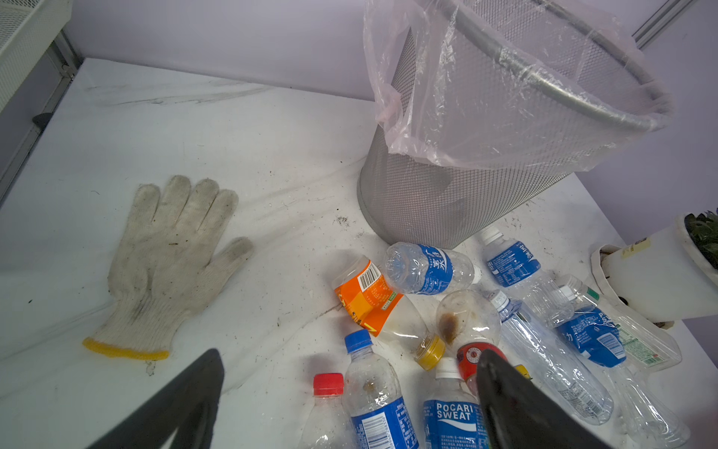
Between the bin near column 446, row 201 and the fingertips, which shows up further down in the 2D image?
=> The fingertips
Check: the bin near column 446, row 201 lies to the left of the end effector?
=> No
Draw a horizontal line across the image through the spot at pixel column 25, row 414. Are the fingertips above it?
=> Yes
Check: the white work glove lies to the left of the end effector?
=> Yes
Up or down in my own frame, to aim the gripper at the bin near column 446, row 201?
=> Down
